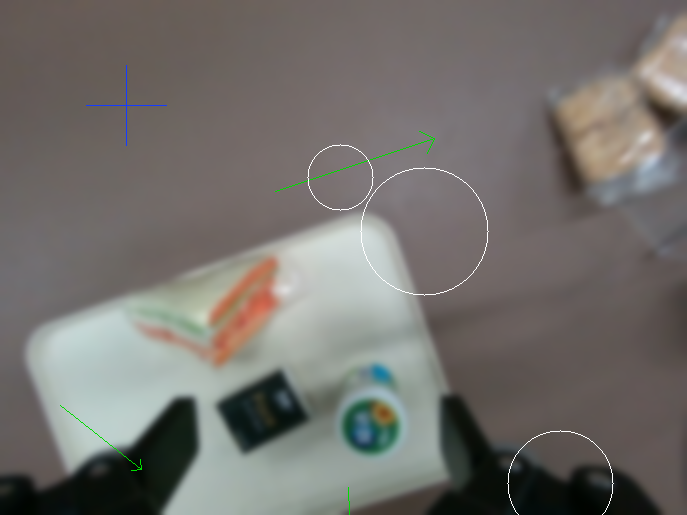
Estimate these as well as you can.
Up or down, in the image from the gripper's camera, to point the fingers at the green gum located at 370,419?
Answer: Shift down.
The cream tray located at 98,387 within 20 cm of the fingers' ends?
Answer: No
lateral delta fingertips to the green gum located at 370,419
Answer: 2.6 cm to the right.
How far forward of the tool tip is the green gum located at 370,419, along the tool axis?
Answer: Approximately 15.1 cm.
